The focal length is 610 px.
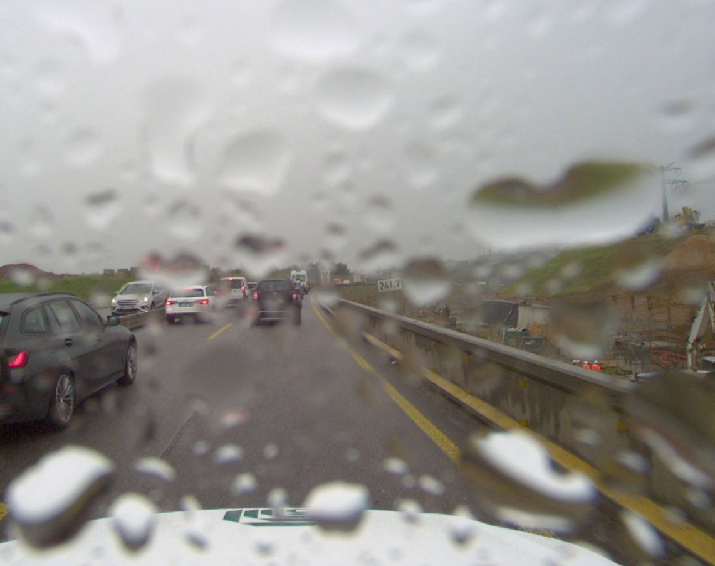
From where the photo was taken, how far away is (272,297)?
20.2 m

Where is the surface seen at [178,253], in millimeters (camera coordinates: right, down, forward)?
(-6620, -1058, 21370)

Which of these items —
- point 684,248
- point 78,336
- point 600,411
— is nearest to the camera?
point 600,411

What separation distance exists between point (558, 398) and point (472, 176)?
9.88 m

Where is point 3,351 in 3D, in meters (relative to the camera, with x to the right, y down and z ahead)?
(-3.01, 0.56, 4.73)

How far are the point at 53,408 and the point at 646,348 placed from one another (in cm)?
7331

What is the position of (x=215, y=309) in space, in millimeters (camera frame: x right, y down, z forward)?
(-5648, 1008, 23040)

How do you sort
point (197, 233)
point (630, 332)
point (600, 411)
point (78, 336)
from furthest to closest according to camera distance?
1. point (630, 332)
2. point (197, 233)
3. point (78, 336)
4. point (600, 411)

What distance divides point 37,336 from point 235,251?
15226 millimetres

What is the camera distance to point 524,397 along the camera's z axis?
643cm

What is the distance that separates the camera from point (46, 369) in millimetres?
4888

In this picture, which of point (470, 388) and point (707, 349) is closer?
point (470, 388)

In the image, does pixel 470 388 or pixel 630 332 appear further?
pixel 630 332

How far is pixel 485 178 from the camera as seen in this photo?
14097mm

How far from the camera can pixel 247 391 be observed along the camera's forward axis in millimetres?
8201

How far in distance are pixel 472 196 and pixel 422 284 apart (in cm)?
225

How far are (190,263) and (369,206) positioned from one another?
9539 mm

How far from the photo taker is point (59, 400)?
19.2 feet

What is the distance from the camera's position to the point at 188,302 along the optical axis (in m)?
21.5

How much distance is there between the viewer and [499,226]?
47.0 ft

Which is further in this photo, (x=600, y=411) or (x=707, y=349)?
(x=707, y=349)

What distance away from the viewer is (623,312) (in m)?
80.7

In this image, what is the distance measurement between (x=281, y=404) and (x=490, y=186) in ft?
28.0
